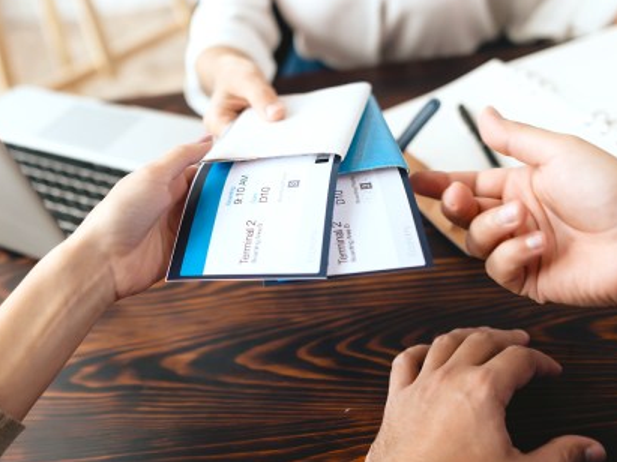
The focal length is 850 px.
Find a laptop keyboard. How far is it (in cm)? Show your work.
Location: (65, 183)
Edge pixels: (8, 150), (99, 200)
Size in pixels = sqrt((99 - 8)**2 + (200 - 150)**2) = 104 px
Physical size ~ 9.6 cm
Depth = focal length * physical size / size in pixels = 850 * 9.6 / 104 = 78.5 cm
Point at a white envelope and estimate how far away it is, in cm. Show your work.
Location: (297, 126)
Edge pixels: (206, 156), (367, 101)
Size in pixels = sqrt((367 - 206)**2 + (156 - 101)**2) = 170 px
Physical size ~ 12.5 cm
Depth = focal length * physical size / size in pixels = 850 * 12.5 / 170 = 62.5 cm
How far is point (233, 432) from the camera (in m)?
0.576
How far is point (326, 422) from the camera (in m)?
0.569
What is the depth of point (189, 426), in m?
0.585
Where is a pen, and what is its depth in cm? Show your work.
Location: (478, 137)
Edge pixels: (460, 104), (497, 167)
Size in pixels = sqrt((497 - 460)**2 + (167 - 104)**2) = 73 px
Physical size ~ 5.9 cm
Depth = focal length * physical size / size in pixels = 850 * 5.9 / 73 = 68.7 cm
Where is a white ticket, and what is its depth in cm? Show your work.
Location: (374, 225)
Edge pixels: (373, 170), (377, 270)
Size in pixels = sqrt((377 - 373)**2 + (270 - 170)**2) = 100 px
Physical size ~ 6.5 cm
Depth = focal length * physical size / size in pixels = 850 * 6.5 / 100 = 55.2 cm
